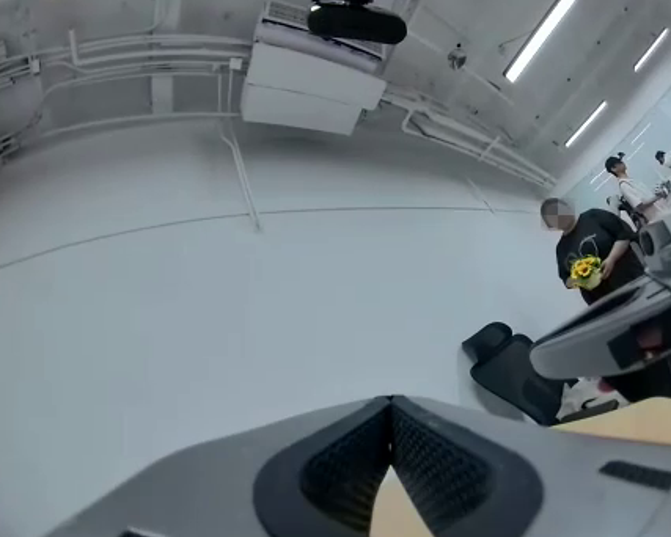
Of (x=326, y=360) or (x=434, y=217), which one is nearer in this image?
(x=326, y=360)

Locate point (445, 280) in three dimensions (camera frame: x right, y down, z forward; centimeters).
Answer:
(55.3, 5.7, 111.1)

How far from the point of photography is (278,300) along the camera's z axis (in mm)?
835

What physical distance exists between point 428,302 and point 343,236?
490mm

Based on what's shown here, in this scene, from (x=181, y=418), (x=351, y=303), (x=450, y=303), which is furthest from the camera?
(x=450, y=303)

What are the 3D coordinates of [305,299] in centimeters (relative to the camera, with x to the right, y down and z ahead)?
(-11.0, 11.1, 86.5)

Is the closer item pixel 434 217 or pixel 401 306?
pixel 401 306

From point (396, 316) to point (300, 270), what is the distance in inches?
16.74

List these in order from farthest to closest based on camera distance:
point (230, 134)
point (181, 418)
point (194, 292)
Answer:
point (230, 134) > point (194, 292) > point (181, 418)

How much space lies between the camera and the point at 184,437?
1.805 feet

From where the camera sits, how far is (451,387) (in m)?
0.83

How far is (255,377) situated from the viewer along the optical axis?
0.69 m

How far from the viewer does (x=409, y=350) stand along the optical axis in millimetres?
870

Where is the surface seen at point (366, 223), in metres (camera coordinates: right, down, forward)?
(0.149, -0.220, 1.139)

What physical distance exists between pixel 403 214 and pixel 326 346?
32.96 inches

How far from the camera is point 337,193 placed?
118.2cm

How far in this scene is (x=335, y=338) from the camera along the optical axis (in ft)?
2.69

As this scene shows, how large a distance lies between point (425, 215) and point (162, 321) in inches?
52.41

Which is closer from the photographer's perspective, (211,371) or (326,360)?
(211,371)

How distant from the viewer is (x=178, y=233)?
845 mm

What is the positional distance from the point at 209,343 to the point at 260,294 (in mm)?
230

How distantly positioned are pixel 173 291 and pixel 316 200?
71.0 cm

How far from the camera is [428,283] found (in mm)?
1067
